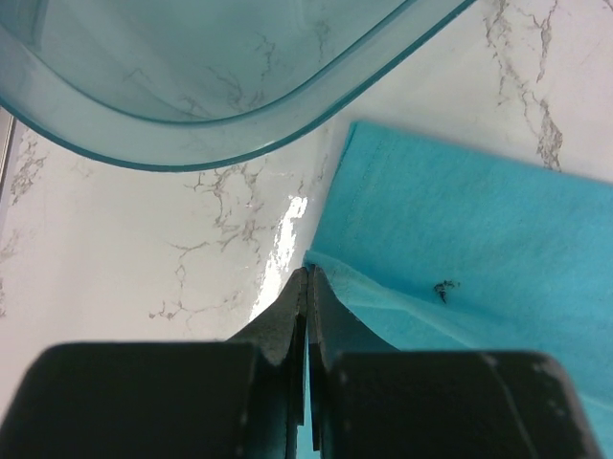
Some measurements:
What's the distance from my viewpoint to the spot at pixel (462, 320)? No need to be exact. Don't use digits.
eighteen centimetres
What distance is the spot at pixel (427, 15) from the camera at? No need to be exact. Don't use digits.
ten centimetres
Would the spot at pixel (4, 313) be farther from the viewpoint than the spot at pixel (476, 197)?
yes
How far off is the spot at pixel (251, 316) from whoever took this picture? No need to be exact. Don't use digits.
twenty centimetres
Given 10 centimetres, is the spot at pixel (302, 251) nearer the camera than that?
no
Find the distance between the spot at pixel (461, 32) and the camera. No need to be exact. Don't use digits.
seventeen centimetres
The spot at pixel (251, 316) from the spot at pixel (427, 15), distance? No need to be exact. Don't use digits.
fifteen centimetres
